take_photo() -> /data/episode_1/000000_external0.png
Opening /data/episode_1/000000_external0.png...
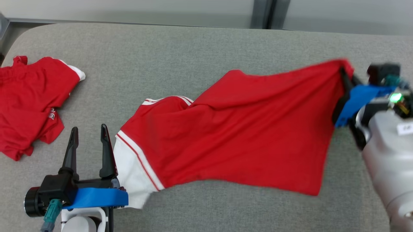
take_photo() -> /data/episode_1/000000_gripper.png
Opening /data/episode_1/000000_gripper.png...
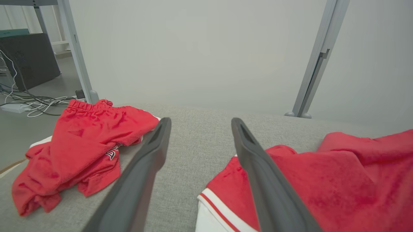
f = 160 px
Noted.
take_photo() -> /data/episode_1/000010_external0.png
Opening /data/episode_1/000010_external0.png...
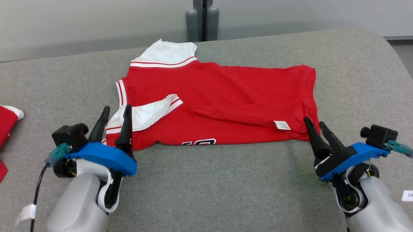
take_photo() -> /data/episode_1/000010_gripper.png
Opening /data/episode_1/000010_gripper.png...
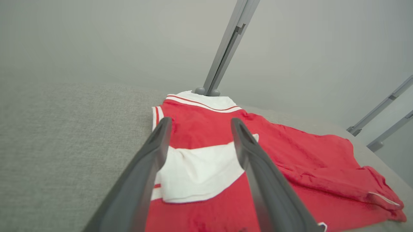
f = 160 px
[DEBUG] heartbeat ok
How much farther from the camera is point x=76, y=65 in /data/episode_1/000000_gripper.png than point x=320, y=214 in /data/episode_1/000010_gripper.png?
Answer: 57.8 cm
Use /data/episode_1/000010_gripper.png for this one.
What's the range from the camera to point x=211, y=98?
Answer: Approx. 36.0 cm
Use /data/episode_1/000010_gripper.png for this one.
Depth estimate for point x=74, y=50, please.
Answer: Approx. 47.1 cm
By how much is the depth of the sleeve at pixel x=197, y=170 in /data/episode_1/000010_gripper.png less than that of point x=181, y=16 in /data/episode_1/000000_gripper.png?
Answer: 41.5 cm
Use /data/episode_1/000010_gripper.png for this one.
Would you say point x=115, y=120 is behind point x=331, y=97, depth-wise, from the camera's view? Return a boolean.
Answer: False
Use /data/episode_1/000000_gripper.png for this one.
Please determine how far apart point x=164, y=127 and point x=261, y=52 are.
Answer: Approx. 59.9 cm
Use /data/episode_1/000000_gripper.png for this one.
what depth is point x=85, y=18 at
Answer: Approx. 64.8 cm
